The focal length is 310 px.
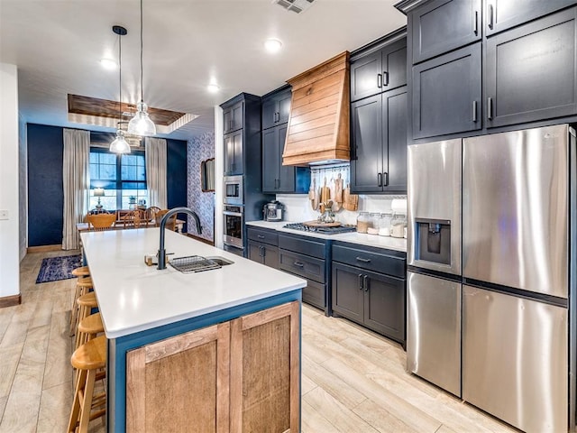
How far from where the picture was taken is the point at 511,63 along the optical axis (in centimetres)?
174

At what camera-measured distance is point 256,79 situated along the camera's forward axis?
3916 millimetres

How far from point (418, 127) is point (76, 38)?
3.11 m

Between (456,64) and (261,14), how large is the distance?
1541 mm

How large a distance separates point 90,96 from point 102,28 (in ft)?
8.12

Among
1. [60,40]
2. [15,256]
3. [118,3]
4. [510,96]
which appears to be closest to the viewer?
[510,96]

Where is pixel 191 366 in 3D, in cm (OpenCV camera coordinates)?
(-38, 59, 121)

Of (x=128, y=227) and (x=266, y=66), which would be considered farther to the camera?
(x=128, y=227)

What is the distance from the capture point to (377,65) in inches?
117

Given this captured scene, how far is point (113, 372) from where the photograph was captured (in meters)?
1.08

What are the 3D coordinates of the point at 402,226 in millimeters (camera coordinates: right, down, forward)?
(1115, 101, 3018)

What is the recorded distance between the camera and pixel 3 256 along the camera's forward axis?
3.57m

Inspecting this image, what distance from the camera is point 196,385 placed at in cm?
122

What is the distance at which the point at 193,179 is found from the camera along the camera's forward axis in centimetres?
827

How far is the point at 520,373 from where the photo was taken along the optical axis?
168cm

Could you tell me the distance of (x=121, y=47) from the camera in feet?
9.82

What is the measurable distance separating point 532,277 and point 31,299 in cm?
504

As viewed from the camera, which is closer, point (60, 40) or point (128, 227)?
point (60, 40)

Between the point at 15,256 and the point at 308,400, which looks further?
the point at 15,256

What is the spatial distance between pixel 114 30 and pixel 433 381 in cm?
376

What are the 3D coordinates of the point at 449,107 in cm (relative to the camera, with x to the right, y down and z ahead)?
(105, -71, 201)

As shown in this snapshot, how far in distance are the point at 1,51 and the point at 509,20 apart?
14.5ft

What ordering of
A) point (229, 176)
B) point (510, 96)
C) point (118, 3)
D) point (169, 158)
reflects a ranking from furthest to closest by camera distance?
point (169, 158), point (229, 176), point (118, 3), point (510, 96)
